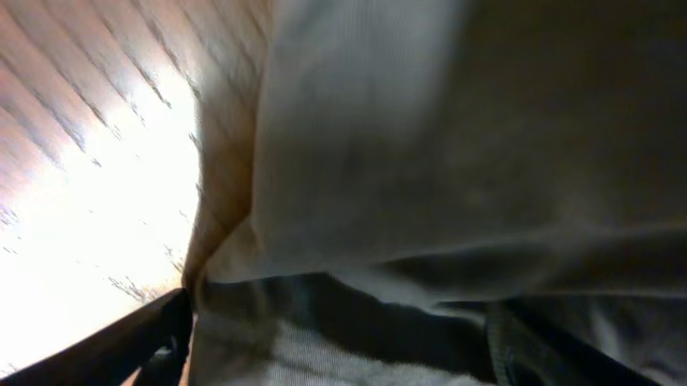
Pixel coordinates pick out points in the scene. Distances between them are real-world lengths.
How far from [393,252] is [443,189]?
22mm

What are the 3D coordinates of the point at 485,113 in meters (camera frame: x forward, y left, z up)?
(0.085, -0.035, 0.019)

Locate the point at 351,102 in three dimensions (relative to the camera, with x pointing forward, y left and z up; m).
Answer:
(0.083, -0.003, 0.021)

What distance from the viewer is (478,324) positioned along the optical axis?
0.357 feet

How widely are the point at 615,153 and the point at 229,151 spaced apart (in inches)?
3.77

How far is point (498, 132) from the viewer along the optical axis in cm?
8.6

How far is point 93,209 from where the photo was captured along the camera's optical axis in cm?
8.4

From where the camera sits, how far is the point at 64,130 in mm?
76

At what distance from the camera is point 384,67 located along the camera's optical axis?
79 millimetres

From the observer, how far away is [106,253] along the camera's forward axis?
91 millimetres

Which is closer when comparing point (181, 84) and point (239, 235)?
point (181, 84)

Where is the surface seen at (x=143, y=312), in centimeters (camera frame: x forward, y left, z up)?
(7.6, 4.3, -2.7)

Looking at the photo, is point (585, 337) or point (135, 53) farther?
point (585, 337)

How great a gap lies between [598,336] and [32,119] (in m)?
0.164

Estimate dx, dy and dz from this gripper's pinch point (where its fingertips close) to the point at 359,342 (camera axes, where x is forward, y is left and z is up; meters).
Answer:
(0.014, -0.006, -0.012)

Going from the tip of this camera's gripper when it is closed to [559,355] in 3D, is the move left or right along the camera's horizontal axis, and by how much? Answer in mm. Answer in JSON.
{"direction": "right", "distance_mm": 42}

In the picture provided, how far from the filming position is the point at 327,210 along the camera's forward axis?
0.297 ft

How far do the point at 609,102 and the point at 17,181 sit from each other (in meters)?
0.142

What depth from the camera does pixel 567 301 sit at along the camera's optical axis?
4.11 inches

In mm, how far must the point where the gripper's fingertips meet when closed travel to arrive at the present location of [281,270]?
21

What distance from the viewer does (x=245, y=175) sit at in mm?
83

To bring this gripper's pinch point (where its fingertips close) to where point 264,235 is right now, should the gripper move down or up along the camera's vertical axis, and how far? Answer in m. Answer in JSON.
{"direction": "up", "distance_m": 0.023}

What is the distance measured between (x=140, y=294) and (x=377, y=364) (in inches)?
2.93
